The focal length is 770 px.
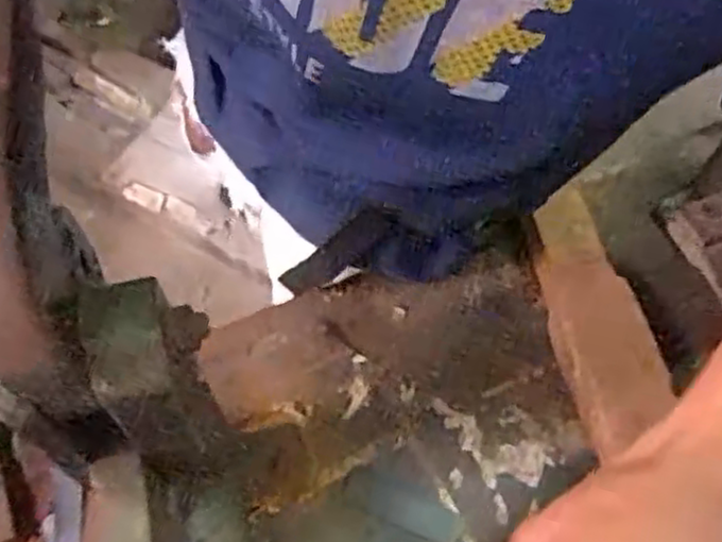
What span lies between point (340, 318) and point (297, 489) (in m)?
0.130

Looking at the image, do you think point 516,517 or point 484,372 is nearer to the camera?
point 516,517

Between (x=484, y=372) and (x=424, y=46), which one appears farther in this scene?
(x=484, y=372)

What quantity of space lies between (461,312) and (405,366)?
58 millimetres

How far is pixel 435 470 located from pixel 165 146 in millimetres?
1111

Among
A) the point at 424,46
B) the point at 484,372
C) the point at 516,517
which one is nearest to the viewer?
the point at 424,46

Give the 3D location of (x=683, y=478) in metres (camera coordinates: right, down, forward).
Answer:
(0.134, 0.086, 0.317)

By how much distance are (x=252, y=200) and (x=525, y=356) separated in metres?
0.460

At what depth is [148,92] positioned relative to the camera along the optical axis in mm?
1521

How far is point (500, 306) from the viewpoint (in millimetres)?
557

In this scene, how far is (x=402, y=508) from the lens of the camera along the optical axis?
0.486 metres

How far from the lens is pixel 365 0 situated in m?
0.277

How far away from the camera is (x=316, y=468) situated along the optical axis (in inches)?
19.65

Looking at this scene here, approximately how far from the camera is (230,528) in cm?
39.3

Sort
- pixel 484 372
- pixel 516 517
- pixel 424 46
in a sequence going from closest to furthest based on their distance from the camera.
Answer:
pixel 424 46 → pixel 516 517 → pixel 484 372

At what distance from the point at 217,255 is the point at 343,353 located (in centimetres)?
96.5

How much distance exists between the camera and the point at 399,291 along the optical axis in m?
0.567

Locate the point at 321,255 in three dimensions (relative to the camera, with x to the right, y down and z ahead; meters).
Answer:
(-0.027, -0.010, 0.515)

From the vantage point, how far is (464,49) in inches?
11.32

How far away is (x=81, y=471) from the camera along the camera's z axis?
34.5 centimetres

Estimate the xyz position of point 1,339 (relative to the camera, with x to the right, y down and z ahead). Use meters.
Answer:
(-0.795, 0.152, 1.698)

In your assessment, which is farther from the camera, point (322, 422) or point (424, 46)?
point (322, 422)
